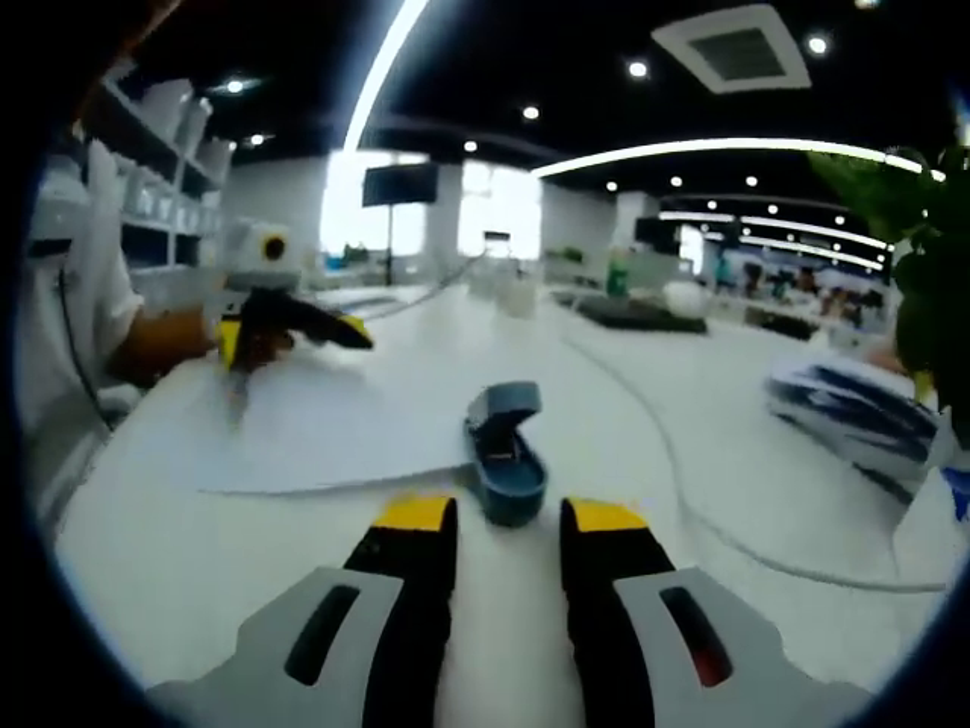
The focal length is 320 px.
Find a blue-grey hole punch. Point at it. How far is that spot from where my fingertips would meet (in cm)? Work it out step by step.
Where the fingertips would meet: pixel (528, 484), depth ≈ 12.8 cm
Blue-grey hole punch: pixel (510, 470), depth ≈ 13.0 cm
Forward = object depth − fingertip depth = 13.0 − 12.8 = 0.2 cm
Right of the fingertips ≈ -0.8 cm
Down from the fingertips ≈ -0.6 cm
Distance = √(forward² + right² + down²) = √(0.2² + (-0.8)² + (-0.6)²) = 1.0 cm
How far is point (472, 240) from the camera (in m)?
4.78
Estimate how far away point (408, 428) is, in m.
0.20
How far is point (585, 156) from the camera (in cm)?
413.2
